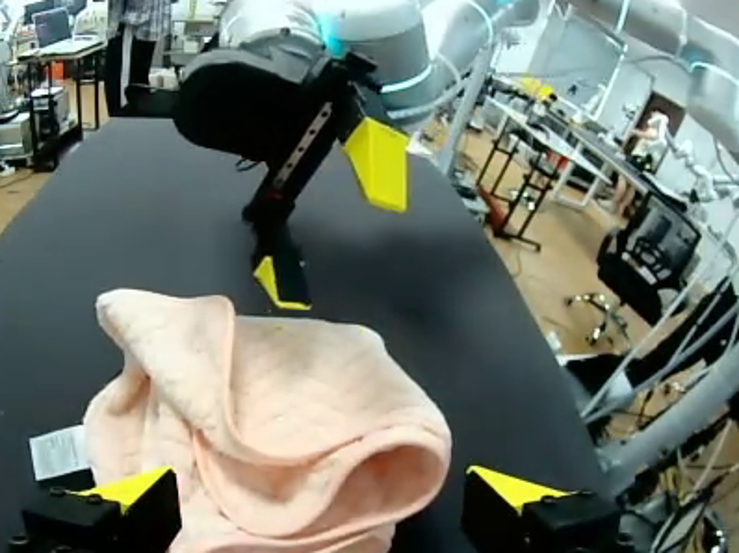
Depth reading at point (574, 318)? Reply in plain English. Looks like 1960mm.
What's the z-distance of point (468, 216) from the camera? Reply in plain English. 652mm, roughly.
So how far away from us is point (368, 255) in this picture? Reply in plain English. The camera is 468mm from point (368, 255).
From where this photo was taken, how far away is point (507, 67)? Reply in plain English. Depth: 4114mm.
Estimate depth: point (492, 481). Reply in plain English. About 93mm from the camera.
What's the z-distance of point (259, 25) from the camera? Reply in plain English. Around 263mm.
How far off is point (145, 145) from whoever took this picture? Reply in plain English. Roughly 542mm.
